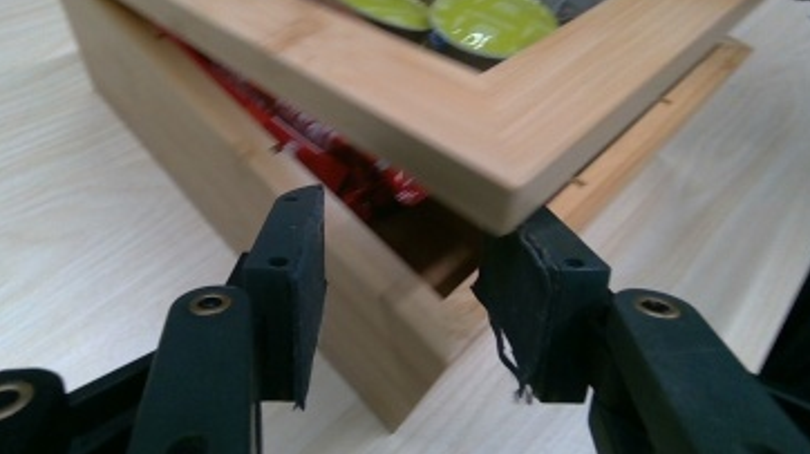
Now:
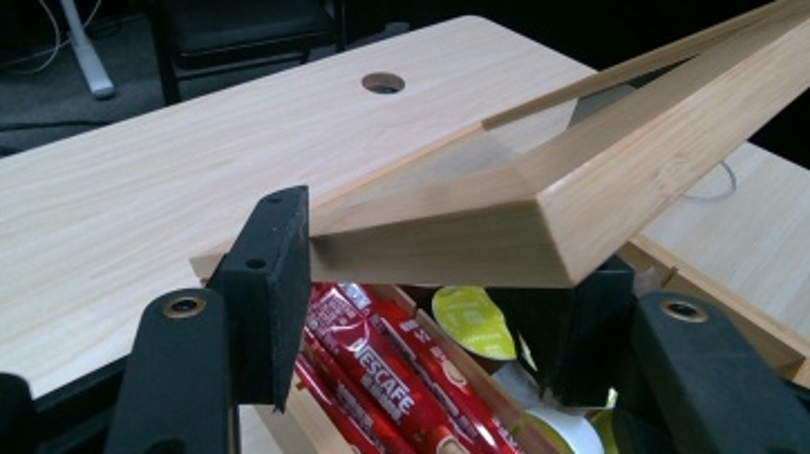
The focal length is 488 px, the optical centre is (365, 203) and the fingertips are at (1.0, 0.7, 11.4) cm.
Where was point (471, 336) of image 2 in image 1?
[369, 7]
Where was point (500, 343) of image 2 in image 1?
[404, 17]
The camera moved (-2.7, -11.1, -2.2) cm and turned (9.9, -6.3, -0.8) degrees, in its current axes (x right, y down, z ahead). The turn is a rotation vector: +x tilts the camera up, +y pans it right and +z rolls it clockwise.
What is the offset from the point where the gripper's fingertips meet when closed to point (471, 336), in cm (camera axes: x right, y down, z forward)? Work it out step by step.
Match in image 1: (369, 7)
Lens distortion: small
Corrected for the turn = (369, 7) rotated by (-9.9, 6.3, 0.8) degrees = (424, 99)
Shift in y = 99 - 336 = -237 px
Pixels from centre = 99 - 203 = -104 px
Depth = (focal length * move down - pixels from centre * move ahead) / shift = (488 * (-11.1) - (-104) * (-2.2)) / (-237) = (-5416.8 - 228.8) / (-237) = -5645.6 / (-237) = 23.8 cm
Right of the camera = (x - centre x) * depth / focal length = (471 - 365) * 23.8 / 488 = 5.2 cm
Down from the camera = (y - centre y) * depth / focal length = (336 - 203) * 23.8 / 488 = 6.5 cm
From the fingertips = (right, down, depth) - fingertips = (5.2, 6.5, 23.8) - (1.0, 0.7, 11.4) = (4.2, 5.8, 12.4) cm
Between the fingers? no
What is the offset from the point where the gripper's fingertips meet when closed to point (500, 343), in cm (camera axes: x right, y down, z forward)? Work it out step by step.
Match in image 1: (404, 17)
Lens distortion: small
Corrected for the turn = (404, 17) rotated by (-9.9, 6.3, 0.8) degrees = (458, 107)
Shift in y = 107 - 343 = -236 px
Pixels from centre = 107 - 203 = -96 px
Depth = (focal length * move down - pixels from centre * move ahead) / shift = (488 * (-11.1) - (-96) * (-2.2)) / (-236) = (-5416.8 - 211.2) / (-236) = -5628 / (-236) = 23.8 cm
Right of the camera = (x - centre x) * depth / focal length = (500 - 365) * 23.8 / 488 = 6.6 cm
Down from the camera = (y - centre y) * depth / focal length = (343 - 203) * 23.8 / 488 = 6.8 cm
From the fingertips = (right, down, depth) - fingertips = (6.6, 6.8, 23.8) - (1.0, 0.7, 11.4) = (5.6, 6.1, 12.4) cm
Between the fingers? no
